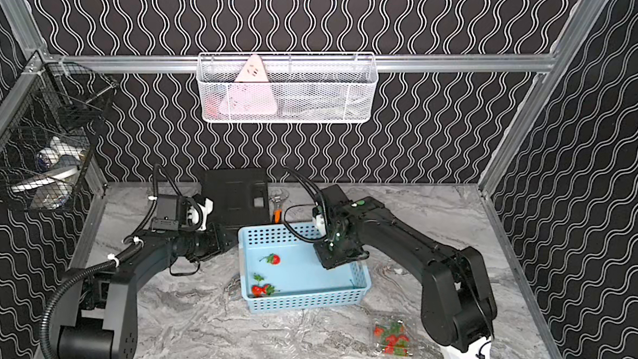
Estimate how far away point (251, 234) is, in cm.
103.3
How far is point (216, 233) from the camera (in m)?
0.874
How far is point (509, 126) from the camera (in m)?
1.102
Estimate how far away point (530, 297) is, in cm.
104.6
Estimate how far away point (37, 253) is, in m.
0.953
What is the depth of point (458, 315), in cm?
57.6
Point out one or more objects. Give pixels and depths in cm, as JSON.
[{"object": "white items in mesh basket", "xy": [57, 165], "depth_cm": 87.3}, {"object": "black wire mesh basket", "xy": [39, 159], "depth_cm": 84.9}]
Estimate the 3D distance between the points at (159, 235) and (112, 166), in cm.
59.3
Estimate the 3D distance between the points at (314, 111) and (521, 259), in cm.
70.4
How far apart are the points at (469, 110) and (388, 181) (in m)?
0.300
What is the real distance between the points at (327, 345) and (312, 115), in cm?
52.1
